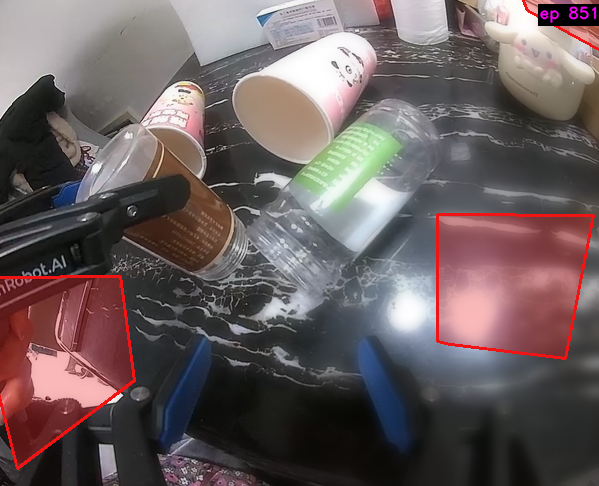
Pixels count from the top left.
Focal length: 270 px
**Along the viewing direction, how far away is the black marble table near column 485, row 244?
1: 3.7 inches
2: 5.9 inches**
2: 5.9 inches

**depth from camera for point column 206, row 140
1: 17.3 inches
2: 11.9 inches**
2: 11.9 inches

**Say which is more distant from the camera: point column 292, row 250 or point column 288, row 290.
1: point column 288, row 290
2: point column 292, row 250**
1: point column 288, row 290

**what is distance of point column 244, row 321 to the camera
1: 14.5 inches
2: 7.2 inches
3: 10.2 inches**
2: 7.2 inches

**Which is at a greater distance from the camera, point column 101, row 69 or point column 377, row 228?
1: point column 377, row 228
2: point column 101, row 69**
2: point column 101, row 69

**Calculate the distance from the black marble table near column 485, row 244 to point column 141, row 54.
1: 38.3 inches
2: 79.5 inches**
1: 38.3 inches

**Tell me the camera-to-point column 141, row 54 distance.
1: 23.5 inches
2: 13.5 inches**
1: 23.5 inches

